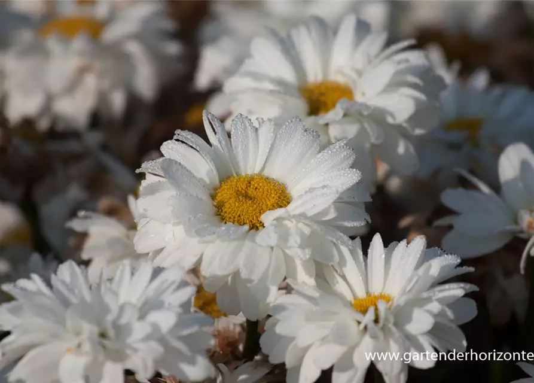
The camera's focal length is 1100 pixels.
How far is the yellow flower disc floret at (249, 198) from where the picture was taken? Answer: 34.5 centimetres
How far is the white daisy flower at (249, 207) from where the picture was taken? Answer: 34.2 centimetres
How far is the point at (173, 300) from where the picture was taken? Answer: 31.2 centimetres
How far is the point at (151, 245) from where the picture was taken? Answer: 34.1 centimetres
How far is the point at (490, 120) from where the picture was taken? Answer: 48.3 centimetres
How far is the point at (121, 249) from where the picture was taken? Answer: 39.0 centimetres
